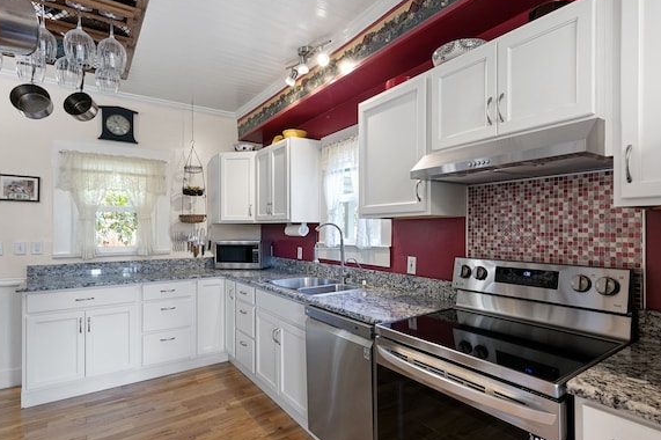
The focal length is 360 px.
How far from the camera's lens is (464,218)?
203 cm

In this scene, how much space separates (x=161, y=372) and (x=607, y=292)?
336 centimetres

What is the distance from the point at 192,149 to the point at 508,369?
383cm

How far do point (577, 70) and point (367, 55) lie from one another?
1267mm

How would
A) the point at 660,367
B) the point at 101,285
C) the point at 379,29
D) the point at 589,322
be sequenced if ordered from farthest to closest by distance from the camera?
the point at 101,285 > the point at 379,29 > the point at 589,322 > the point at 660,367

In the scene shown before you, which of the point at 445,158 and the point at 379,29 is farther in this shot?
the point at 379,29

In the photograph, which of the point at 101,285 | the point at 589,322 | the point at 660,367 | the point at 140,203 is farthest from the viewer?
the point at 140,203

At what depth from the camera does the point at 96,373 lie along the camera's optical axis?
2.90 m

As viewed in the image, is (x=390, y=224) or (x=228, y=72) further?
(x=228, y=72)

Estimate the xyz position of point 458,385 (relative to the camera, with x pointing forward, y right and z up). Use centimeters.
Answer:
(123, 45, -58)

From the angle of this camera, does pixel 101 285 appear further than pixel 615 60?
Yes

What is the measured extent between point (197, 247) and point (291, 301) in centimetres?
203

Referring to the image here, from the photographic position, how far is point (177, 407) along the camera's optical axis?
2643mm

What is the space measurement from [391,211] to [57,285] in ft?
8.79

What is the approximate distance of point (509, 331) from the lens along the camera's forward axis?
1487mm

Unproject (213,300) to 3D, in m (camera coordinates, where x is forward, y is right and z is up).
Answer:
(3.46, -1.12, -0.78)

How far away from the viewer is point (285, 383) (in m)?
2.45

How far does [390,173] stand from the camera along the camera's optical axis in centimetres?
205

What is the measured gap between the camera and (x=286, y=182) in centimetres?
317

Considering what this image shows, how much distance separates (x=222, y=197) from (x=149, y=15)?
5.93 ft

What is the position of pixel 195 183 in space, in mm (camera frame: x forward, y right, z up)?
(4043, -1507, 401)

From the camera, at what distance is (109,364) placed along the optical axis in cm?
296

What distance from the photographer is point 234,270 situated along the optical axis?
3.81m
